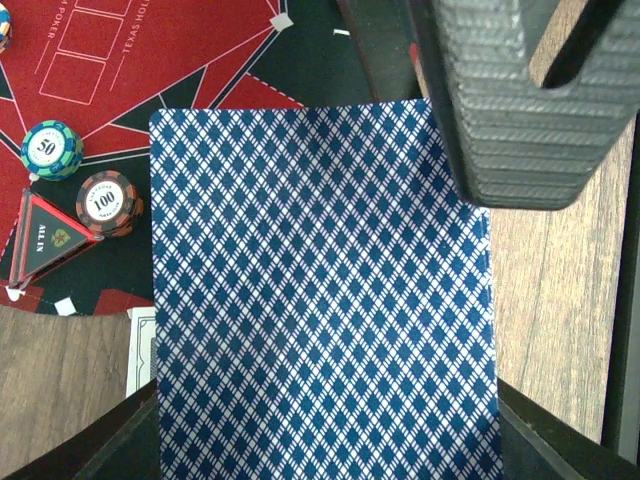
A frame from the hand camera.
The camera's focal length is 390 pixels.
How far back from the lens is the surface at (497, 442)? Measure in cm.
6.7 centimeters.
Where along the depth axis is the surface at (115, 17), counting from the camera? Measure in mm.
296 millimeters.
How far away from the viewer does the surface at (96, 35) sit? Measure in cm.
29.5 centimeters.
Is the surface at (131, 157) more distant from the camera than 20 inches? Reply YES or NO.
NO.
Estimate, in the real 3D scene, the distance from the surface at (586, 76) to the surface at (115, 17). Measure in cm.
34.9 centimeters.
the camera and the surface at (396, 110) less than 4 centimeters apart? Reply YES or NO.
NO.
